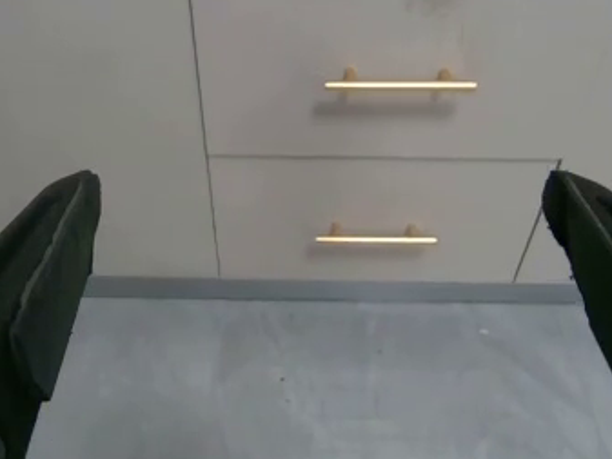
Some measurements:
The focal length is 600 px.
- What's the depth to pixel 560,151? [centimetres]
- Estimated at 69.6 centimetres.
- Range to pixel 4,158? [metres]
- It's roughly 0.703 metres from the lens.
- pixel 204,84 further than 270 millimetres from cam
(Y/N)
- Y
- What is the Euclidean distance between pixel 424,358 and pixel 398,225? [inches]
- It's about 9.3 inches.
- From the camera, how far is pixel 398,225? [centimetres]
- 78.2 centimetres.
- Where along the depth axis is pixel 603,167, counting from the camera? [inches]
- It's 28.1 inches away.
